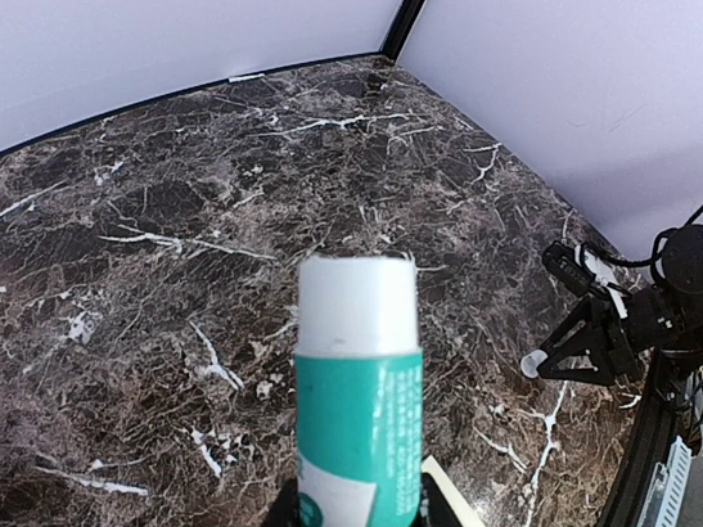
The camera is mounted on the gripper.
the surface at (408, 230) camera depth - 50.7 cm
the surface at (183, 21) camera depth - 47.1 cm
the surface at (387, 166) camera depth - 57.1 cm
the surface at (386, 336) camera depth - 7.4 cm
the surface at (189, 46) camera depth - 51.0 cm
